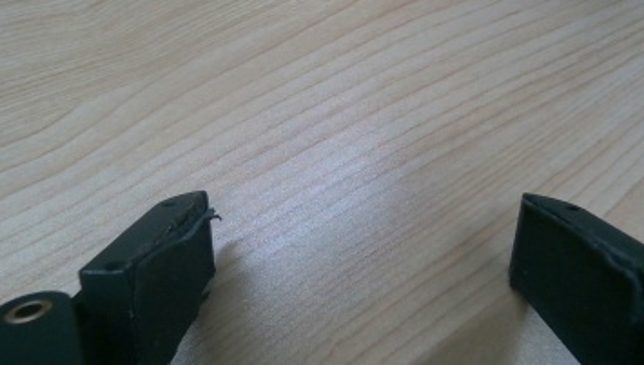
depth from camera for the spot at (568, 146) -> 12.1 cm.
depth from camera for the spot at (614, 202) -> 11.2 cm.
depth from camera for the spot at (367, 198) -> 11.3 cm.
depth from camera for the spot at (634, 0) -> 15.6 cm.
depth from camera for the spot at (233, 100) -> 13.1 cm.
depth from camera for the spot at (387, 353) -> 9.2 cm.
